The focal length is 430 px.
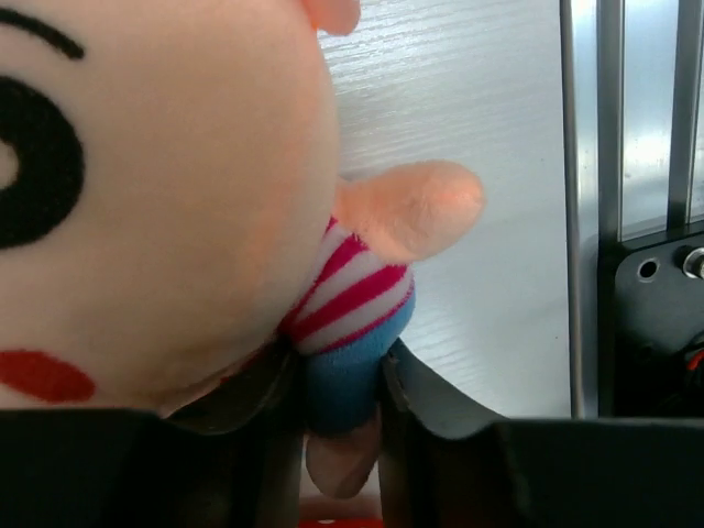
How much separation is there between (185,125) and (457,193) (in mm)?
56

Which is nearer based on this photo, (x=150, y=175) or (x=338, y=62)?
(x=150, y=175)

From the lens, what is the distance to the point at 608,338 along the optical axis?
18.4 cm

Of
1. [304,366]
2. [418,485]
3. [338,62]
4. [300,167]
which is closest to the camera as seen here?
[418,485]

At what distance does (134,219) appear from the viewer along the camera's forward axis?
0.255 ft

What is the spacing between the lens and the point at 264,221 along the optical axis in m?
0.085

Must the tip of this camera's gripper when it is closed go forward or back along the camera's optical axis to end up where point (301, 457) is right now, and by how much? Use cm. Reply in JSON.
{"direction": "back", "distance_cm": 3.3}

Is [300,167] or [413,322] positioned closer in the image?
[300,167]

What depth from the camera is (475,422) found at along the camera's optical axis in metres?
0.067

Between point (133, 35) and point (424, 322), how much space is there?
135mm

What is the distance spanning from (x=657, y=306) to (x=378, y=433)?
0.466 feet

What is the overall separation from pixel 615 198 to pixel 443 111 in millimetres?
79

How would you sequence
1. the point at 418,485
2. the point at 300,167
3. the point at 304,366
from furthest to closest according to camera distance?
the point at 304,366 → the point at 300,167 → the point at 418,485

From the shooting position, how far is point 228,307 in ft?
0.292

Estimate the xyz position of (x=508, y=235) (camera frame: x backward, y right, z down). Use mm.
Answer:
(-164, 60, -12)

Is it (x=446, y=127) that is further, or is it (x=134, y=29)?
(x=446, y=127)

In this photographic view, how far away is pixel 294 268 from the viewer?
0.091 m

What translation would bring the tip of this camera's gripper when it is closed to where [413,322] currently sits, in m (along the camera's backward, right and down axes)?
(-0.022, 0.028, 0.002)

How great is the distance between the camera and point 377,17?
0.435 feet

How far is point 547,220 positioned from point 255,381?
12.8cm

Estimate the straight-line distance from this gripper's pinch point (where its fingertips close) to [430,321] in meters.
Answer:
0.042

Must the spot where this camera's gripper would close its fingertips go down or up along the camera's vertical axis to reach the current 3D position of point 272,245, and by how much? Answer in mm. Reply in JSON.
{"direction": "up", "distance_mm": 25}

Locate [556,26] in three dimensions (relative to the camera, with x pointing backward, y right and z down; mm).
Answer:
(-142, 68, -80)

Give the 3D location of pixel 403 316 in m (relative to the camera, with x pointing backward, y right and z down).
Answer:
(-0.106, 0.013, 0.012)

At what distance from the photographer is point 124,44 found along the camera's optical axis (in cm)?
6.9

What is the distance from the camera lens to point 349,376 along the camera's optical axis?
105 mm
